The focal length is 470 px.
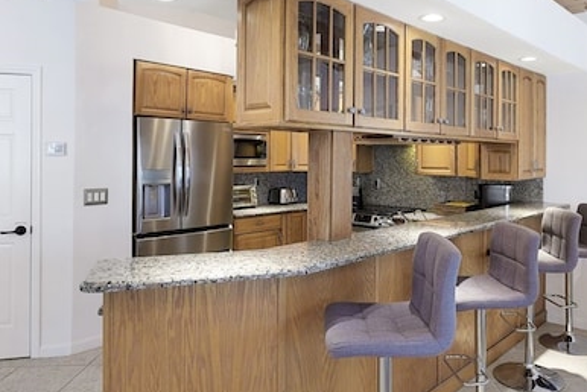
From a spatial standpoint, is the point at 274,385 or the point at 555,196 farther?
the point at 555,196

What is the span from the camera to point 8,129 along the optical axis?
3662mm

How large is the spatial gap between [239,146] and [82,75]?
1496 mm

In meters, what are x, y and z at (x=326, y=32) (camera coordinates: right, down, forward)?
(0.16, -0.78, 2.21)

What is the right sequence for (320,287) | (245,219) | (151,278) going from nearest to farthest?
(151,278), (320,287), (245,219)

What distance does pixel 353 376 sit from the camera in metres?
2.28

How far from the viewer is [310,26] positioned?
2.14 meters

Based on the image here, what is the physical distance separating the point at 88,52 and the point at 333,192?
238cm

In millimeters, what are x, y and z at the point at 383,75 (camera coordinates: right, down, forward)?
(499, -663, 2506)

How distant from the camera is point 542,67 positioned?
3.62m

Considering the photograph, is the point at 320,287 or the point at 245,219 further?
the point at 245,219

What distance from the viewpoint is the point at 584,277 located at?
12.6ft

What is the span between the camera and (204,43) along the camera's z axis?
4338 millimetres

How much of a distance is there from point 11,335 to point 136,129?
1.69 metres

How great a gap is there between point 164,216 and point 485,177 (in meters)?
2.76

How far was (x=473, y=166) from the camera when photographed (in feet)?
13.5

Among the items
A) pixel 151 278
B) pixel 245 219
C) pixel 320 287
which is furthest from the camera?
pixel 245 219

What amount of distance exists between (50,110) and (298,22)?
7.72 feet

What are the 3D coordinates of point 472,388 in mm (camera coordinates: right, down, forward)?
(1144, 1224, 2944)

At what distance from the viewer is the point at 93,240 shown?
3860mm

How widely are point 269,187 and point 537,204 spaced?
2.89 m

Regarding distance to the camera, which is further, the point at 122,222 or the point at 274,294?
the point at 122,222

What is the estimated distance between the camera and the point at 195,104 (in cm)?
425
